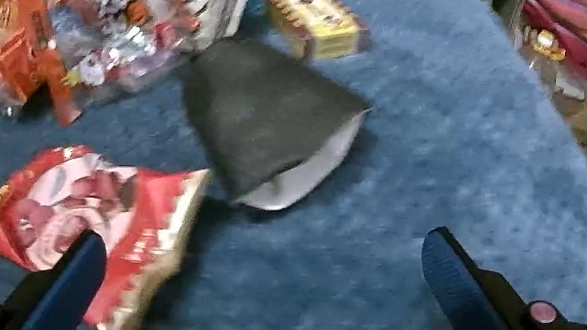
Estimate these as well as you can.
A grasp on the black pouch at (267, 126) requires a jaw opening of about 9 cm.
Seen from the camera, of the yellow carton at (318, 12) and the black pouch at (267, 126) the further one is the yellow carton.
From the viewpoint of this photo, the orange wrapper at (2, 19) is 25 cm away.
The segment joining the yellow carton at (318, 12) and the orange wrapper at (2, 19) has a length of 25 cm.
